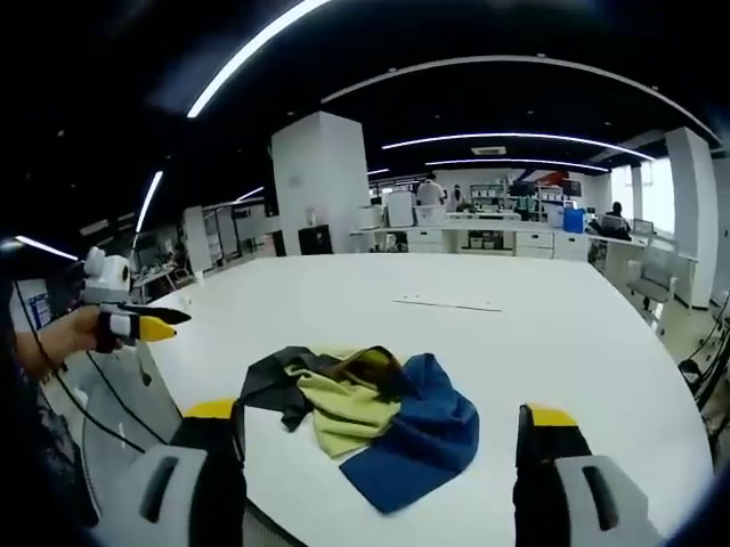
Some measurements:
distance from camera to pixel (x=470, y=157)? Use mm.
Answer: Approximately 5309 millimetres.
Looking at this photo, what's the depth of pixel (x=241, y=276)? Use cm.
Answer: The depth is 132.1 centimetres.
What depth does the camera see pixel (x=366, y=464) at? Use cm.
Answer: I'd say 22.3 centimetres.
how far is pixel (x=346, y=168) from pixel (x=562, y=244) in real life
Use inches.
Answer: It comes to 108.4 inches.
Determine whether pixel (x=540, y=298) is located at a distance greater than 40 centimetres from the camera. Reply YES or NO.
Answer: YES.
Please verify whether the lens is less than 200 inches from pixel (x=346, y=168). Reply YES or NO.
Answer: YES.
